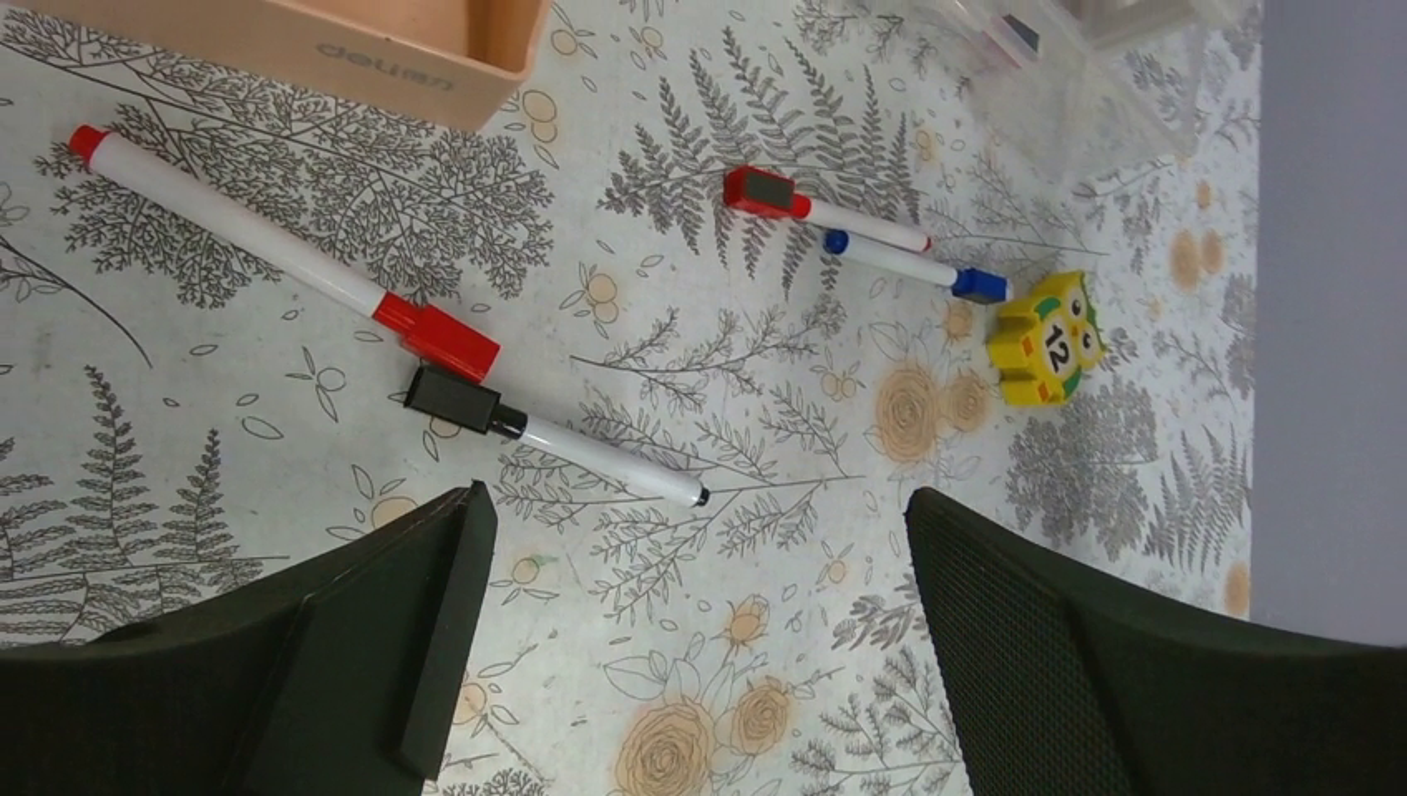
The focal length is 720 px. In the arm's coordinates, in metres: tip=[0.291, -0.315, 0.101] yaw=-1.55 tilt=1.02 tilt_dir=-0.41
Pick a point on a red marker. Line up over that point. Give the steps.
Red marker: pixel (437, 339)
Where the gripper would land: (537, 468)
Gap right in the image ≈ -0.033 m
Gap up in the image ≈ 0.038 m
Image right, in the arm's axes = (cos(yaw), sin(yaw)) = (cos(-1.55), sin(-1.55)) = (0.021, -1.000)
Image up, in the arm's axes = (-sin(yaw), cos(yaw)) = (1.000, 0.021)
Move = gap right * image right + gap up * image up = -0.033 * (0.021, -1.000) + 0.038 * (1.000, 0.021) = (0.037, 0.034) m
Goal = tip + move = (0.291, -0.315) + (0.037, 0.034) = (0.328, -0.281) m
Length of the move = sqrt(0.037^2 + 0.034^2) = 0.050 m
Lined up before moving (within 0.02 m)? 0.050 >= 0.02, so no
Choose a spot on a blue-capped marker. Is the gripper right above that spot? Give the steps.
Blue-capped marker: pixel (974, 286)
Where the gripper would land: (537, 468)
Gap right in the image ≈ 0.201 m
Gap up in the image ≈ 0.075 m
Image right, in the arm's axes = (cos(yaw), sin(yaw)) = (cos(-1.55), sin(-1.55)) = (0.021, -1.000)
Image up, in the arm's axes = (-sin(yaw), cos(yaw)) = (1.000, 0.021)
Move = gap right * image right + gap up * image up = 0.201 * (0.021, -1.000) + 0.075 * (1.000, 0.021) = (0.079, -0.199) m
Goal = tip + move = (0.291, -0.315) + (0.079, -0.199) = (0.370, -0.514) m
Length of the move = sqrt(0.079^2 + (-0.199)^2) = 0.214 m
Lined up (within 0.02 m)? 0.214 >= 0.02, so no
